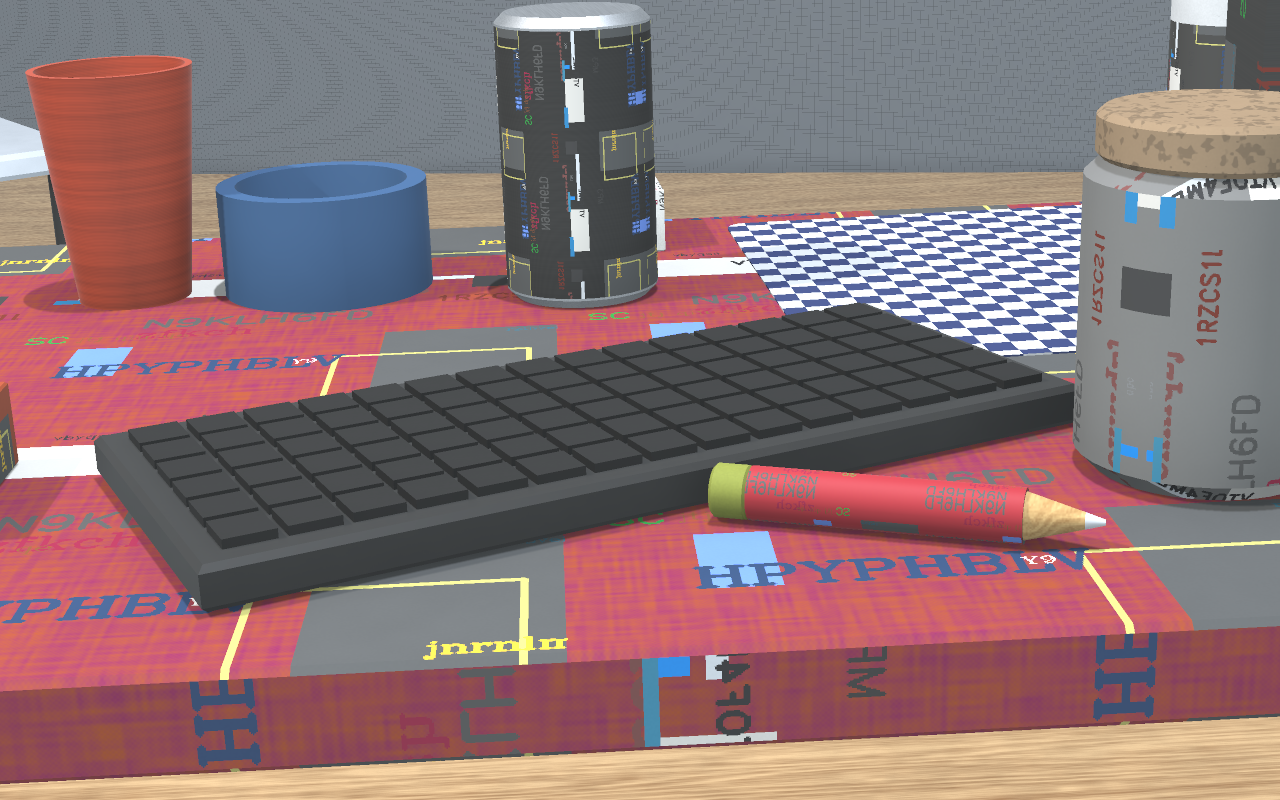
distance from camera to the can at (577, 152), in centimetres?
78.6 cm
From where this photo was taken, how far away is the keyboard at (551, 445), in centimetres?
58.8 cm
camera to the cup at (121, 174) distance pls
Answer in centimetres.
80.8 cm
